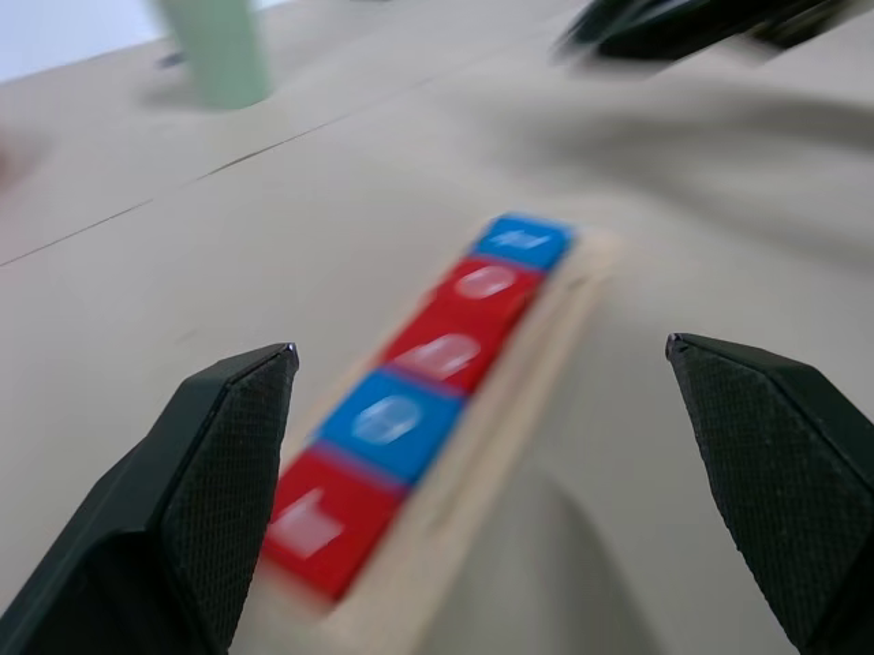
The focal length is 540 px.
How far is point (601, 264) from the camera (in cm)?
20.7
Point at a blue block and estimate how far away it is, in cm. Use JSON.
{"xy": [392, 422], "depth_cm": 14.9}
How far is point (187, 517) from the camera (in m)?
0.061
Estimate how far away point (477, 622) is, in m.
0.116
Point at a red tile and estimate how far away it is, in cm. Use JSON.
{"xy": [332, 512], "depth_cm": 13.0}
